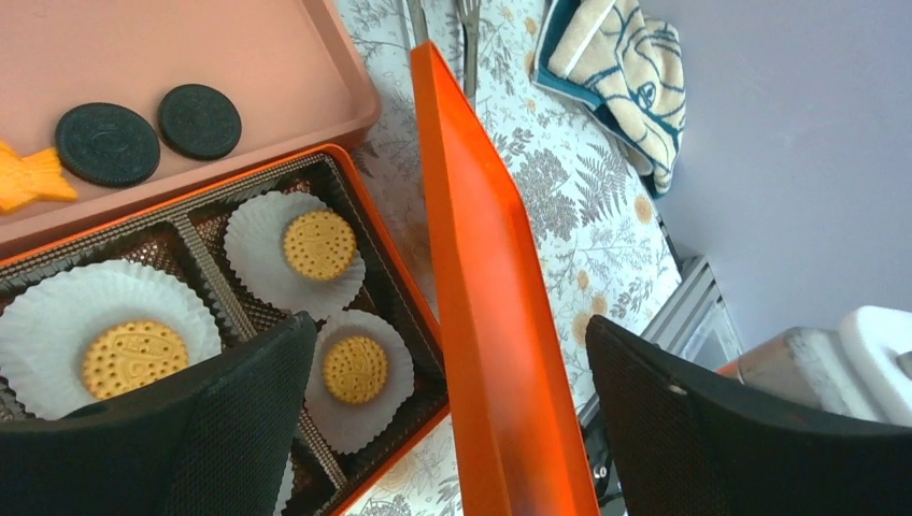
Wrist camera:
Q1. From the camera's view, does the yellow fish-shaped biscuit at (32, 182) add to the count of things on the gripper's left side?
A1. yes

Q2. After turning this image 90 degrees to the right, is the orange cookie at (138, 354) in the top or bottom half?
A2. top

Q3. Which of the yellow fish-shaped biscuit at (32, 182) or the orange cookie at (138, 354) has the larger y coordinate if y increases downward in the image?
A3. the orange cookie

